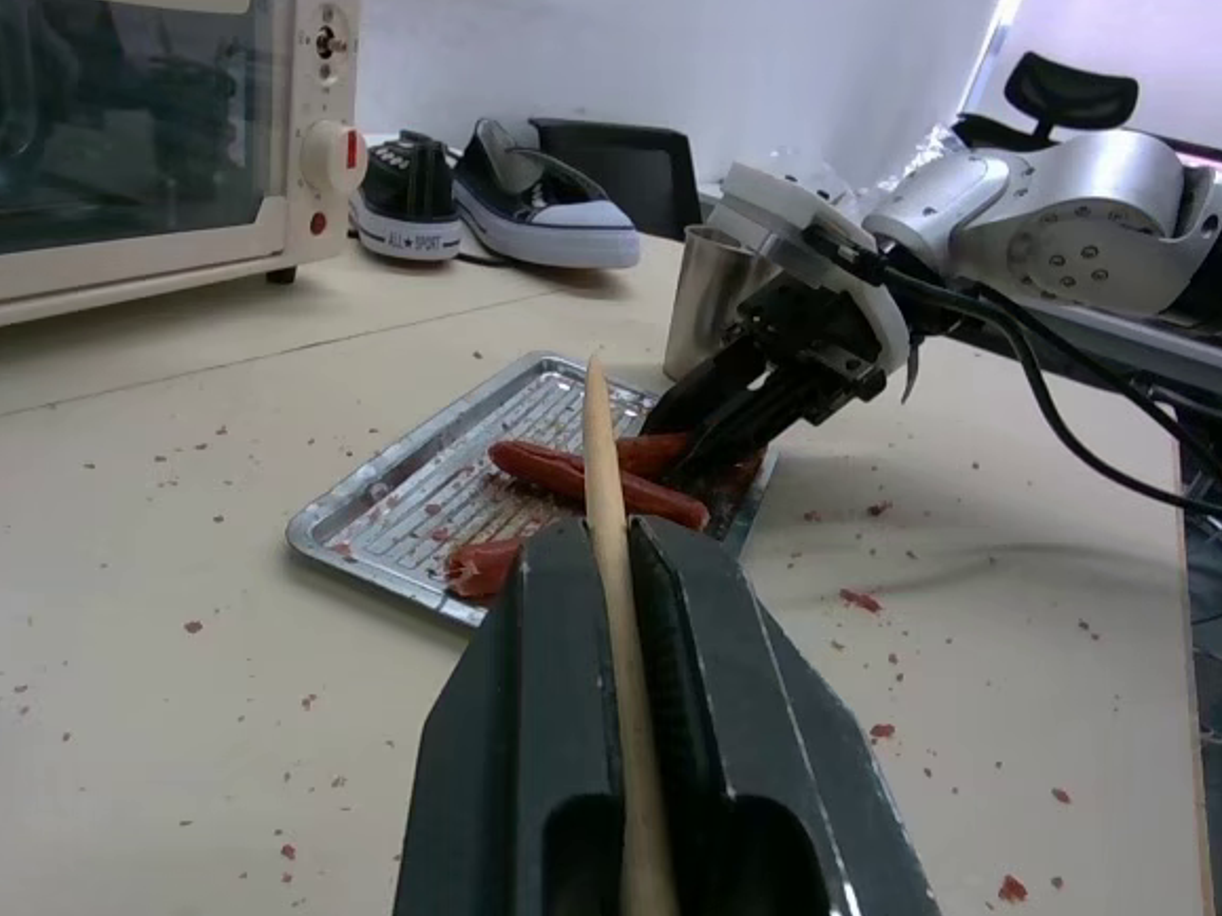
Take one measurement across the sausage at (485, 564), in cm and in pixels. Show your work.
True span ≈ 1.7 cm
Edge pixels: (485, 543), (485, 596)
Span in pixels = 596 − 543 = 53 px
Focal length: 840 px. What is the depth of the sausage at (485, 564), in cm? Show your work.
Depth = focal length × true span / span in pixels = 840 × 1.7 / 53 = 26.9 cm
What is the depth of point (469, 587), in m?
0.26
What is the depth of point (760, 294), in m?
0.37
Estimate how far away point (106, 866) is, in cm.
17.2
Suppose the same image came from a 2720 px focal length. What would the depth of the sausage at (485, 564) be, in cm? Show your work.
Depth = focal length × true span / span in pixels = 2720 × 1.7 / 53 = 87.2 cm
